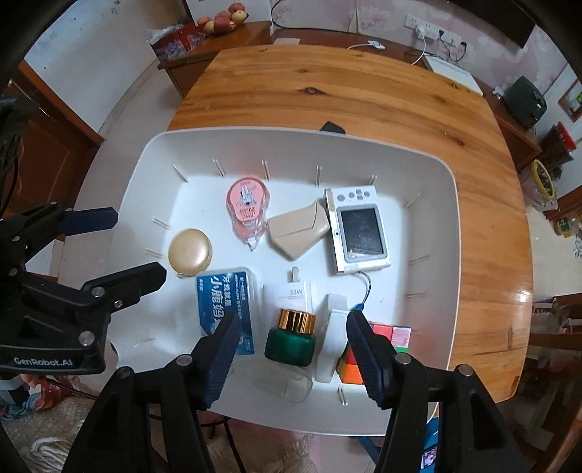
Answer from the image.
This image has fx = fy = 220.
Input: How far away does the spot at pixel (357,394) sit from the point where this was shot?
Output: ~19.7 centimetres
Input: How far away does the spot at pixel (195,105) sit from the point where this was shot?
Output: ~29.3 centimetres
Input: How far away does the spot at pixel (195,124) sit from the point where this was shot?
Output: ~28.3 centimetres
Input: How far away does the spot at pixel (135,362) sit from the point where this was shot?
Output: ~16.3 centimetres
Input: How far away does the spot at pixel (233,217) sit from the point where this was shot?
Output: ~23.4 centimetres
